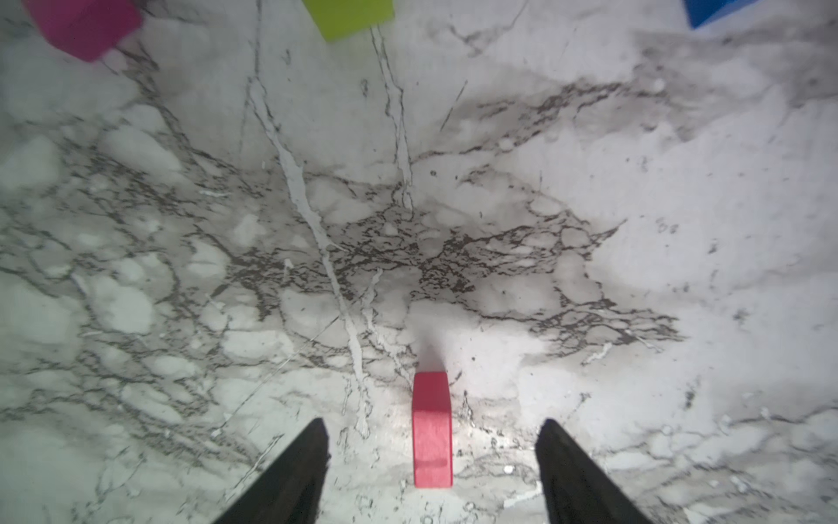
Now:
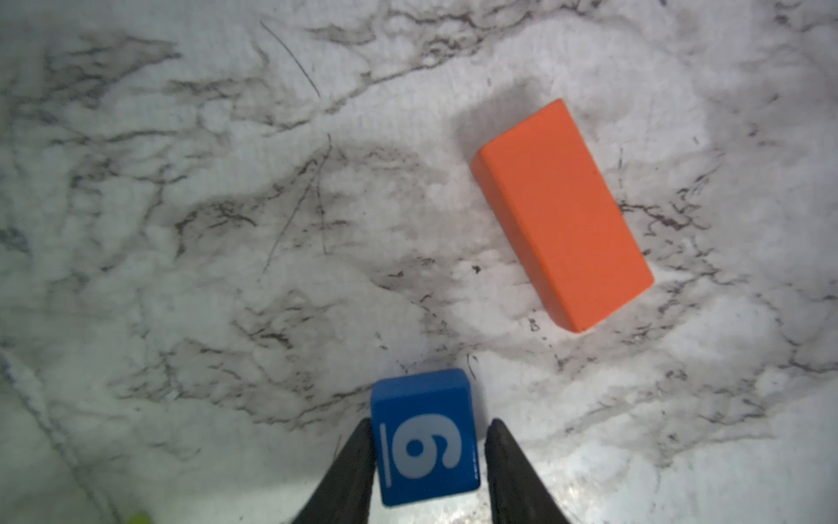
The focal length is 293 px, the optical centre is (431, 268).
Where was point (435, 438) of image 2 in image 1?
out of view
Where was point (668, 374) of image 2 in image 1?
[831, 24]
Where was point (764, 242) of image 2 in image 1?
out of view
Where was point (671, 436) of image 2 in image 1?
[811, 83]
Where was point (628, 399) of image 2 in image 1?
[787, 34]
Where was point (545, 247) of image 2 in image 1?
out of view
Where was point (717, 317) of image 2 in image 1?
out of view
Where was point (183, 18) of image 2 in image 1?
out of view
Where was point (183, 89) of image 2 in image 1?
out of view
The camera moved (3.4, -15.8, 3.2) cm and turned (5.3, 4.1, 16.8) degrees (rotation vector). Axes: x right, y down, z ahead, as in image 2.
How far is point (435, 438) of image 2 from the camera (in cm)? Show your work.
Same point in image 1: out of view, so can't triangulate
Estimated depth ≈ 8.4 cm
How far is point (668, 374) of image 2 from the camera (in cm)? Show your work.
Same point in image 1: (831, 24)
Lens distortion: small, but non-square pixels can throw off triangulation
Estimated depth ≈ 10.6 cm
